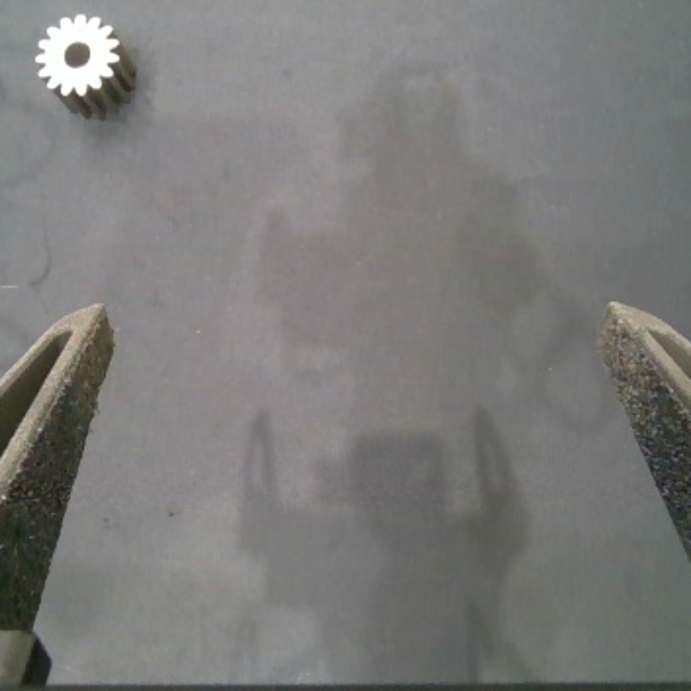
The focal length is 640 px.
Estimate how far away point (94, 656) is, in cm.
29.9
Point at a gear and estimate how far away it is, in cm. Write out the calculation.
Pixel: (85, 59)
Edges: (54, 89), (120, 43)
Apparent size = √((120 − 54)² + (89 − 43)²) = 80 px
True size ≈ 3.9 cm
Distance from the camera = focal length × true size ÷ apparent size = 640 × 3.9 ÷ 80 = 31.2 cm
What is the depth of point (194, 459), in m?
0.305
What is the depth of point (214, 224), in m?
0.317
